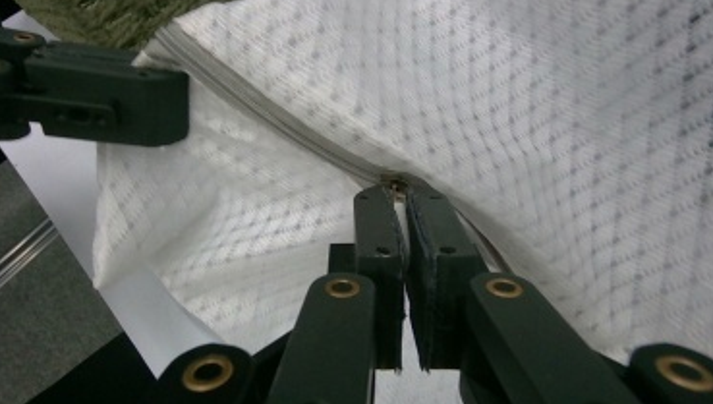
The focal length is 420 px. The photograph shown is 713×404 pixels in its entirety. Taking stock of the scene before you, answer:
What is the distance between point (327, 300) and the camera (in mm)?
67

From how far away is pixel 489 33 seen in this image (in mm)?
140

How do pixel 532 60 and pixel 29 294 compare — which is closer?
pixel 532 60

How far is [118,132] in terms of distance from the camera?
0.116 m

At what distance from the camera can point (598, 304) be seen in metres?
0.131

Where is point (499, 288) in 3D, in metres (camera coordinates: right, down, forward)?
(0.024, 0.014, 0.069)

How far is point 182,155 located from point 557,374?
0.129 metres

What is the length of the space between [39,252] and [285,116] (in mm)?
1320

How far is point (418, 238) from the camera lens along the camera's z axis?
8.2cm

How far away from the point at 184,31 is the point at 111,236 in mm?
75

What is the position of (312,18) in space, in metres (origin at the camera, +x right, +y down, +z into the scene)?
(-0.014, -0.057, 0.129)

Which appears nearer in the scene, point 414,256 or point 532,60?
point 414,256

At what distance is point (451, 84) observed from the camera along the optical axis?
0.143 m

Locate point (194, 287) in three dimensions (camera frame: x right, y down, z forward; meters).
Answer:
(-0.058, 0.031, 0.152)

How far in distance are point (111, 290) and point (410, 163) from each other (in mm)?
152

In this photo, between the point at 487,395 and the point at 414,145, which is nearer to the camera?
the point at 487,395

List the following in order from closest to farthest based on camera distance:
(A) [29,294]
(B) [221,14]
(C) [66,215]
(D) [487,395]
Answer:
(D) [487,395], (B) [221,14], (C) [66,215], (A) [29,294]

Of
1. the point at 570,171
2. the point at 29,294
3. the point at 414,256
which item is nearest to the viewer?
the point at 414,256

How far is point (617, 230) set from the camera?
0.137 metres

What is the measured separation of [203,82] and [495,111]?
0.095m

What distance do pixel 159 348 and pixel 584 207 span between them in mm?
168

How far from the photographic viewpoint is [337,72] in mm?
132

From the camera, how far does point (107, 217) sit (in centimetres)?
14.3
